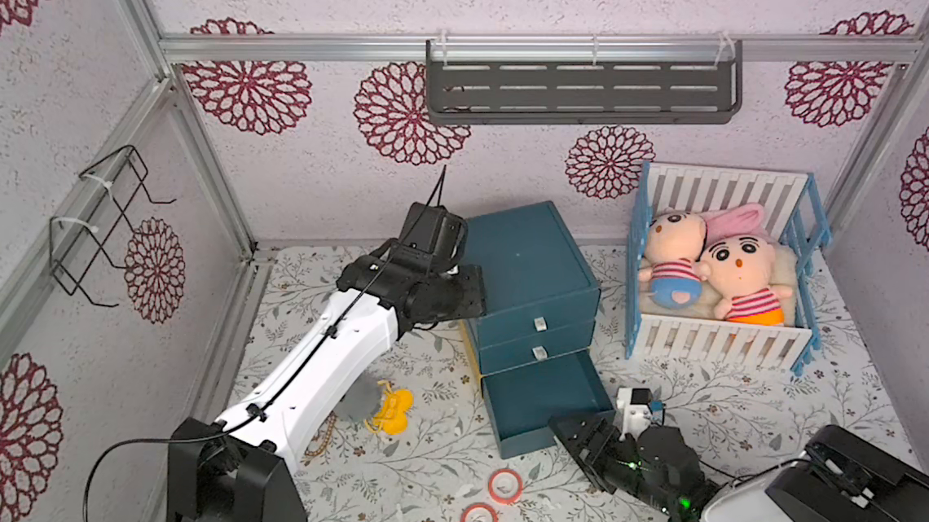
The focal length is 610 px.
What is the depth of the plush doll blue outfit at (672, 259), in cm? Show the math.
Actual size ≈ 17.3 cm
Edge pixels: (668, 308), (677, 210)
Size in the image = sqrt((677 - 668)^2 + (308 - 210)^2) = 98 px
Distance = focal length * actual size / size in the image = 610 * 17.3 / 98 = 107.7 cm
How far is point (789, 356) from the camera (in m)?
1.019
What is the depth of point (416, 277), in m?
0.604
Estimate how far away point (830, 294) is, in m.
1.163
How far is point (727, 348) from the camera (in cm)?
102.6
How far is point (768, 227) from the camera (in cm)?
114.7
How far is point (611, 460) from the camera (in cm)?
80.6
